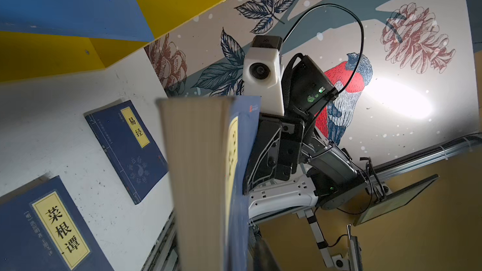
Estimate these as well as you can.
est. length of the yellow label at 54,216 = 9 centimeters
camera-to-navy book at 117,125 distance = 45 centimeters
the yellow label at 54,216 camera range = 28 centimeters
length estimate for the navy book at 117,125 = 18 centimeters
